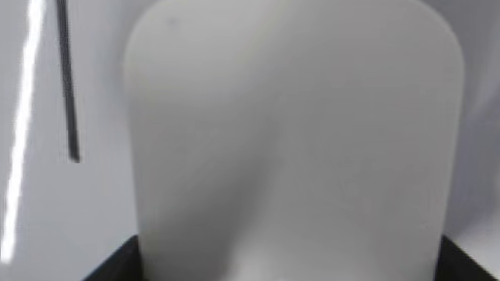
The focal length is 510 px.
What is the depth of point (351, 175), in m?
0.091
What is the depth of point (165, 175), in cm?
9.3
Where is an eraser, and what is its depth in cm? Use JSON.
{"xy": [291, 169], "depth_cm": 9.1}
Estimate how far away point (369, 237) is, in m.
0.096
